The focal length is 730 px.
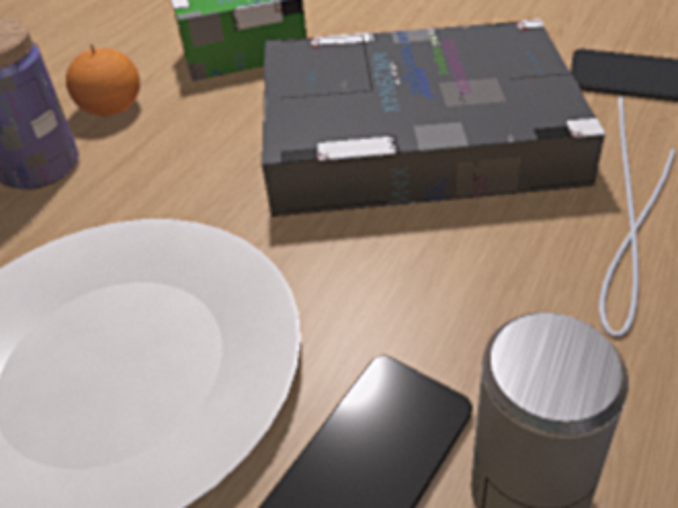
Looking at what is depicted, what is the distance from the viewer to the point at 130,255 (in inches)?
22.04

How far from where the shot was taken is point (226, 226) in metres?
0.590

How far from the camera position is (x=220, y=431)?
1.472 feet

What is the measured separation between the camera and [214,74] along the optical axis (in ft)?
2.450

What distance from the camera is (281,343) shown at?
486mm

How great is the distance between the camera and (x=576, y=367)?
0.328 m

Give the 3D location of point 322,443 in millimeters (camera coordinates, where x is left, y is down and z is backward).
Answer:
(9, 110, -442)

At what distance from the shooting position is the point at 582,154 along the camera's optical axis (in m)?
0.564

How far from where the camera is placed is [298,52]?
0.666 meters

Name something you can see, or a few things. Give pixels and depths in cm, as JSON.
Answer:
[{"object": "plate", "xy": [95, 386], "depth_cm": 48.8}, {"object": "phone", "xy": [351, 490], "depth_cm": 42.0}, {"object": "box", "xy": [422, 117], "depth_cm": 58.1}]

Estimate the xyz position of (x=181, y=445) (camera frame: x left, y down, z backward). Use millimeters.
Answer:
(92, 112, -449)
